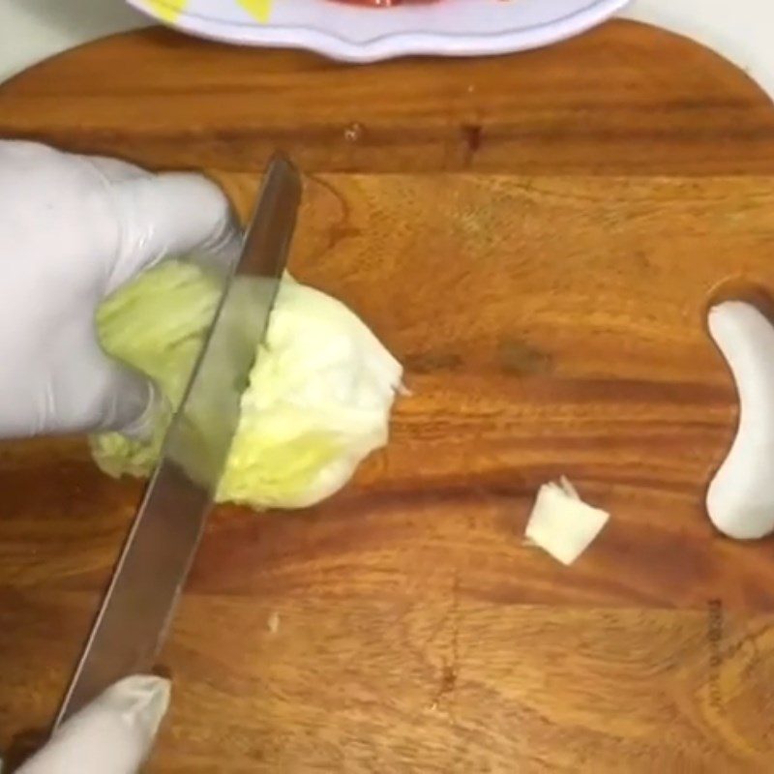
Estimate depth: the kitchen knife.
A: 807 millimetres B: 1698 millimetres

A: 807 millimetres

